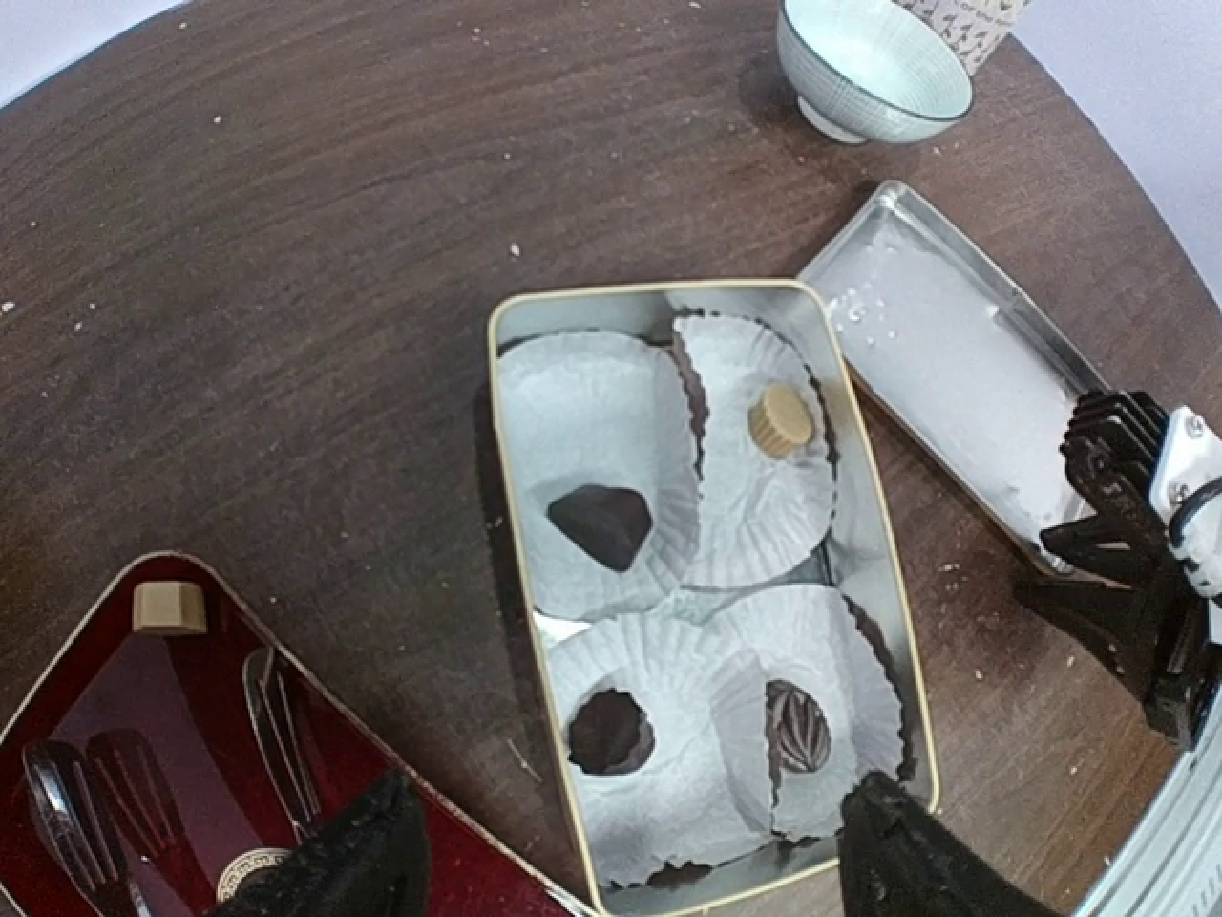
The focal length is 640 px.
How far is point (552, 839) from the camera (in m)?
0.20
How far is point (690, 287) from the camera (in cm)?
20.5
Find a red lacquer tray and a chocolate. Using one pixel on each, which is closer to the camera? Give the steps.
Red lacquer tray: pixel (172, 688), depth ≈ 17.9 cm
Chocolate: pixel (604, 520), depth ≈ 20.7 cm
Comparison: 17.9 < 20.7
Closer: red lacquer tray
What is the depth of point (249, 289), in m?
0.23
